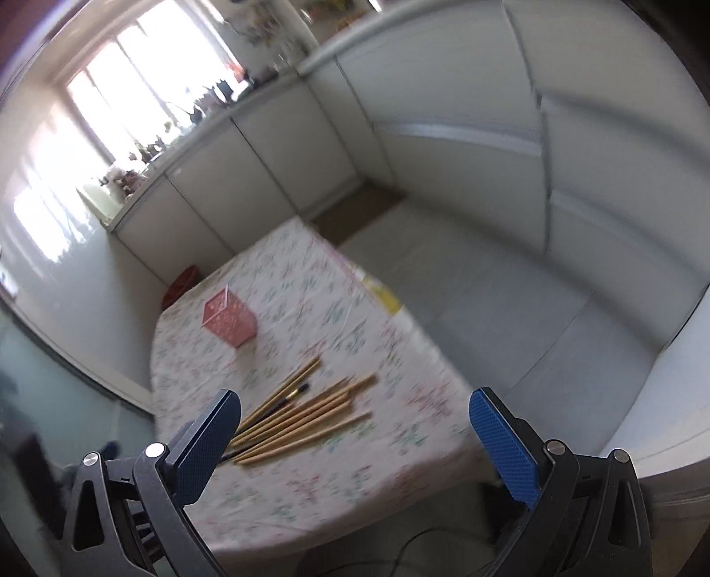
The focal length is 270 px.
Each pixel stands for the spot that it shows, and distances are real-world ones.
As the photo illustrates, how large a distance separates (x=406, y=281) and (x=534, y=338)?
1.490ft

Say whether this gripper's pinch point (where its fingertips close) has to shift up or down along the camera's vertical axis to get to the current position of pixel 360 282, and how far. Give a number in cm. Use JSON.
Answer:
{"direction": "up", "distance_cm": 9.1}

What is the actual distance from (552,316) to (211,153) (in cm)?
145.9

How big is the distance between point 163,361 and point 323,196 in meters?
1.141

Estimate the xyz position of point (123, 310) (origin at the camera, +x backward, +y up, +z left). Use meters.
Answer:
(-0.773, 0.006, 0.907)

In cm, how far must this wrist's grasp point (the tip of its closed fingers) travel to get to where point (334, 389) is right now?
26.9

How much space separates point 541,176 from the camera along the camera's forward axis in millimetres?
448

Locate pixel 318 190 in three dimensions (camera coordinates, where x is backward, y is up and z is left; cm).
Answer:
(-135.3, 65.4, 20.2)

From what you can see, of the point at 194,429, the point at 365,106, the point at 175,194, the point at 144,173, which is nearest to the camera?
the point at 194,429

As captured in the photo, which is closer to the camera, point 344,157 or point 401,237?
point 401,237

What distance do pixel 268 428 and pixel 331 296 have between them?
26.2cm

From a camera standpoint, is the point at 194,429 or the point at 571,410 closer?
the point at 194,429

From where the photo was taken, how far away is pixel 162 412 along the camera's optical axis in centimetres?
53.9

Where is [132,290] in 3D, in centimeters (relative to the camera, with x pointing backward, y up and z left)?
(-89.2, 9.2, 97.7)

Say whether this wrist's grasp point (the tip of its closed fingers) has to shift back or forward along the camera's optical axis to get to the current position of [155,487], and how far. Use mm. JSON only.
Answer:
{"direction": "back", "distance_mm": 84}

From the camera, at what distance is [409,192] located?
3.686 ft

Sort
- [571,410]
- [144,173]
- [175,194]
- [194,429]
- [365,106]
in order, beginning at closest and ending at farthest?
[194,429]
[571,410]
[365,106]
[175,194]
[144,173]

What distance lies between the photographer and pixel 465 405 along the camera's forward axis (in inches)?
11.19

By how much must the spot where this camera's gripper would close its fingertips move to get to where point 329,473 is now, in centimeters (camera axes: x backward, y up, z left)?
(-17.9, -17.2, 3.5)

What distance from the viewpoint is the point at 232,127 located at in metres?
0.951

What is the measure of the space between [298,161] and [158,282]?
0.956 m

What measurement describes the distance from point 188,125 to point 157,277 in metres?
1.041

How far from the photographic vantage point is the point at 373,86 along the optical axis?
674mm

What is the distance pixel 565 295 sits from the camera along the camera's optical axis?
0.599m

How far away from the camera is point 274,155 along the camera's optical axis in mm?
1130

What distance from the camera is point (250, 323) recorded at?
548mm

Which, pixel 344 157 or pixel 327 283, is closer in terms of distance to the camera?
pixel 327 283
